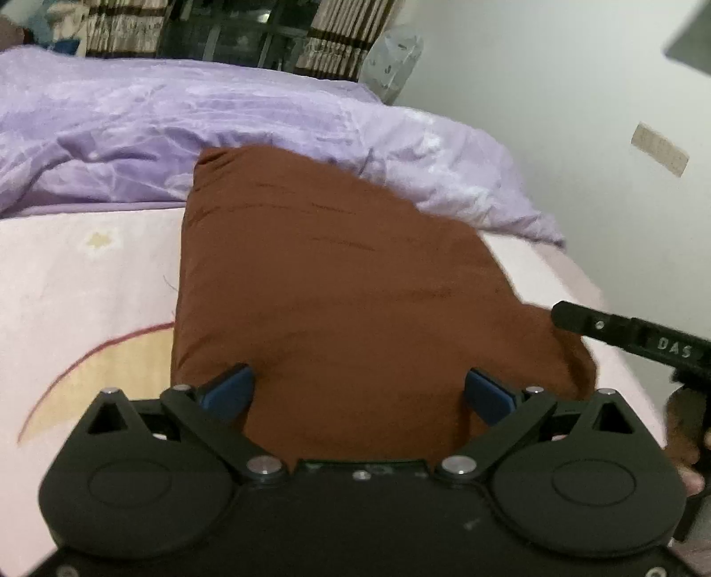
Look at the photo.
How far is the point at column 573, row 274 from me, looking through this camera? 62 centimetres
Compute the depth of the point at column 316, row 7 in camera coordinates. 223 centimetres
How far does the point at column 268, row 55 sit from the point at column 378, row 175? 311 centimetres
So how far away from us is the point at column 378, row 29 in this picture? 193 centimetres
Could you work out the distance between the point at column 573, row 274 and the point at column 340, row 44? 226 centimetres
